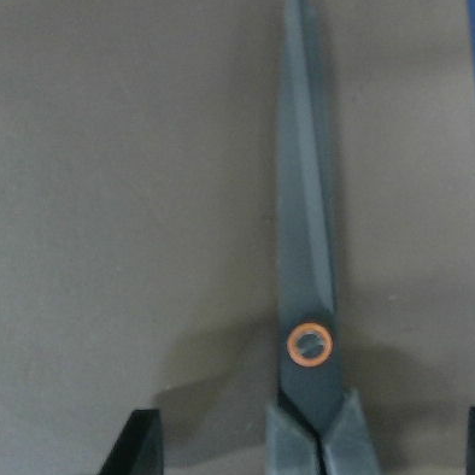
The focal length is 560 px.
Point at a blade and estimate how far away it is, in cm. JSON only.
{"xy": [311, 390], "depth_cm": 14.2}
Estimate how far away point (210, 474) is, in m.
0.152
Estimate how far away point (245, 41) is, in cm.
13.2
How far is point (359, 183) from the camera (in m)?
0.138
